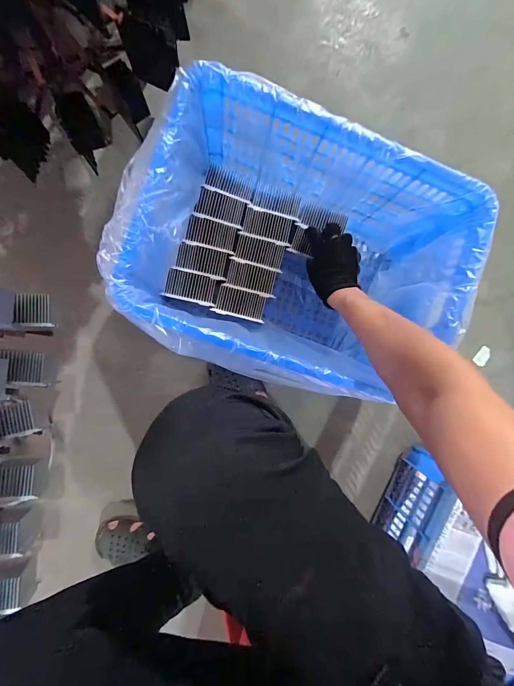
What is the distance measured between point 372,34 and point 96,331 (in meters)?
0.89

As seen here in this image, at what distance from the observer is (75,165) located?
2.076 feet

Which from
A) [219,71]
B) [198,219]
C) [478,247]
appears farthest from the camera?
[198,219]

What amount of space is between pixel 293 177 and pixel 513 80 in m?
0.52

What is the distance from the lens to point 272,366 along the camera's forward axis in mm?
439

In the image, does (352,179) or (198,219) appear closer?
(352,179)

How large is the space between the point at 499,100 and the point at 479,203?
16.33 inches

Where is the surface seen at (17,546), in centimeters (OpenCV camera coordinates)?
(-39.0, 33.2, 51.1)

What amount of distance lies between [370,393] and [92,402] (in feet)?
1.81

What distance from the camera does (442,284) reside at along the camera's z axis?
0.49m

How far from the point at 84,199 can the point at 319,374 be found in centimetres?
60.0

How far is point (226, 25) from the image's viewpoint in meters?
0.68

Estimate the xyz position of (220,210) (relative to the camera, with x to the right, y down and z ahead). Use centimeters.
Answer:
(-7.1, -25.7, 60.9)

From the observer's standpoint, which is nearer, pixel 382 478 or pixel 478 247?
pixel 478 247

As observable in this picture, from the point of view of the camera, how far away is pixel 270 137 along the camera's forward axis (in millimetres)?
498

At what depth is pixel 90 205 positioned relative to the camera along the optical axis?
2.154 ft

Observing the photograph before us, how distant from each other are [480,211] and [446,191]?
5.7cm

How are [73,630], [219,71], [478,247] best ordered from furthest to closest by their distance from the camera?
[478,247] > [219,71] > [73,630]

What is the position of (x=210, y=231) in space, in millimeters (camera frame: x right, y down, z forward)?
(-91, -218, 613)

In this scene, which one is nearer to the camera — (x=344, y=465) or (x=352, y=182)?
(x=352, y=182)

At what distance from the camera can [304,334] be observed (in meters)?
0.70

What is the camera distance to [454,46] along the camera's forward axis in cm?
70.1

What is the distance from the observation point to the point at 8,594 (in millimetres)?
484
